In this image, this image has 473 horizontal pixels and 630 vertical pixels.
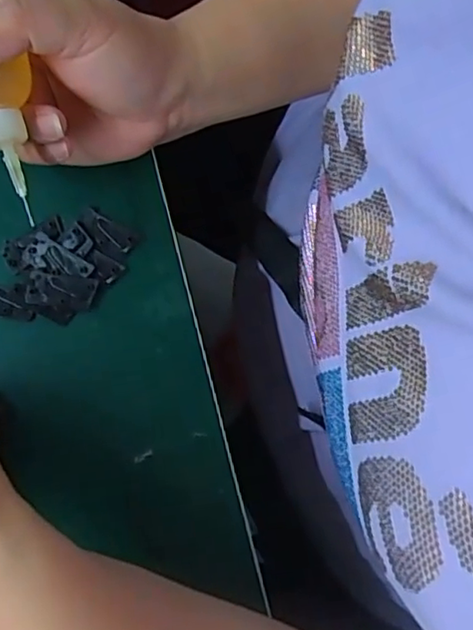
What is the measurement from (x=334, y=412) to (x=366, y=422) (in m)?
0.028

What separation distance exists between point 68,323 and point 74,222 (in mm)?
54

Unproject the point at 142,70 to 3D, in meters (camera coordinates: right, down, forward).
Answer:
(-0.043, -0.111, 0.259)

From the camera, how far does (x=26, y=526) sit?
21.7cm

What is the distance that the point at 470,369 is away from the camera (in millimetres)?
192

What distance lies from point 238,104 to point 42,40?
0.120 m

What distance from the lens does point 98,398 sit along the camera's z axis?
304mm

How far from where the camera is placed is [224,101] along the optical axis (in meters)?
0.309

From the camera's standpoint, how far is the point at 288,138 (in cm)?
44.4

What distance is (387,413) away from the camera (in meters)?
0.226

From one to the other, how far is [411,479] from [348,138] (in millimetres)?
126

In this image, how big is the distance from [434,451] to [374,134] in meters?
0.113

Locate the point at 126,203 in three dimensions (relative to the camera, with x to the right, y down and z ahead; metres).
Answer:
(-0.059, -0.060, 0.312)

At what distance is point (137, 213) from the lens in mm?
312

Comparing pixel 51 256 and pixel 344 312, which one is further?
pixel 51 256

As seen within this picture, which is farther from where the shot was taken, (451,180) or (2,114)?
(2,114)

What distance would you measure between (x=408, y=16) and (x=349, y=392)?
14.5cm

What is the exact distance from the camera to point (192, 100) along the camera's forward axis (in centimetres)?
29.3

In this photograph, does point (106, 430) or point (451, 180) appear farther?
point (106, 430)

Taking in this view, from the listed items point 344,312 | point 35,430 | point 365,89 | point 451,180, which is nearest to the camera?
point 451,180

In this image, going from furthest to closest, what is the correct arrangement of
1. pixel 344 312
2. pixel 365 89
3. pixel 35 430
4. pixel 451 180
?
pixel 35 430 > pixel 344 312 > pixel 365 89 > pixel 451 180

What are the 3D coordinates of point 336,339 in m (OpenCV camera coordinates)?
(0.042, 0.010, 0.266)

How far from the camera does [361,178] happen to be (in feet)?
0.768
